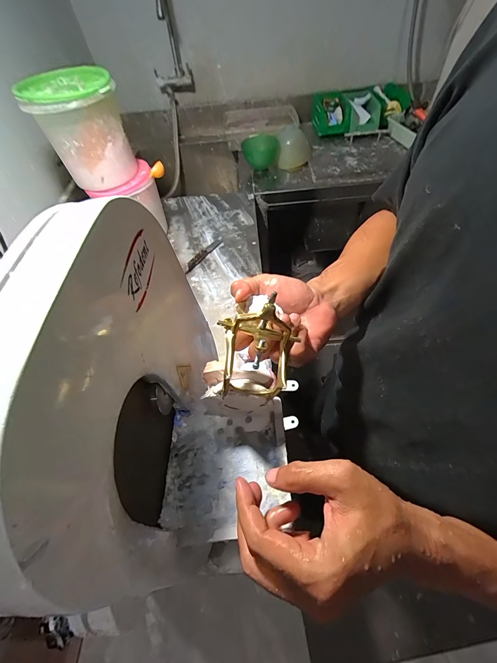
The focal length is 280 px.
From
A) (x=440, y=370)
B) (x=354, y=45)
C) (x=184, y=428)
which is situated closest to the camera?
(x=440, y=370)

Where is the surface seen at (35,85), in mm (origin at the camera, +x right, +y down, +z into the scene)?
(-400, -461, 557)

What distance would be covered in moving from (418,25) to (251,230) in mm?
861

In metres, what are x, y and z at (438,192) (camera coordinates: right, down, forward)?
(0.145, -0.105, 0.216)

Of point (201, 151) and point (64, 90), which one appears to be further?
point (201, 151)

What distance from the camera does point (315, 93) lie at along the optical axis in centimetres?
111.6

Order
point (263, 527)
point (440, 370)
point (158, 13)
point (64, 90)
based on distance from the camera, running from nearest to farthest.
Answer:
1. point (263, 527)
2. point (440, 370)
3. point (64, 90)
4. point (158, 13)

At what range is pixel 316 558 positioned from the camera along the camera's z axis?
0.544 ft

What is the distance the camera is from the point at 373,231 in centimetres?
39.9

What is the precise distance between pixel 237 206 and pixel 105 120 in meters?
0.38

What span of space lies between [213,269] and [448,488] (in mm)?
609

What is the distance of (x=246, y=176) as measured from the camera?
100.4 centimetres

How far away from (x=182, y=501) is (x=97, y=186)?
65.6 centimetres

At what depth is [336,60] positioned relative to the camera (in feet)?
3.50

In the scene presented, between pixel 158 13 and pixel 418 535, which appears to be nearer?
pixel 418 535

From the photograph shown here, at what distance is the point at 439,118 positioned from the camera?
0.821 ft

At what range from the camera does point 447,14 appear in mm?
896

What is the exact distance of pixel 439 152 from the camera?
224mm

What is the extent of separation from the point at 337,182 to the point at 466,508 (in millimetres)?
897

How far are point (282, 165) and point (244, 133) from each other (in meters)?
0.23

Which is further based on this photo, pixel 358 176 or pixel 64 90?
pixel 358 176

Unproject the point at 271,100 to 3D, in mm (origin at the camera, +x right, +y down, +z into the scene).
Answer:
(88, -847, 1072)

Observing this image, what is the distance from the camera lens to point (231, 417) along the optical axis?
0.30 metres
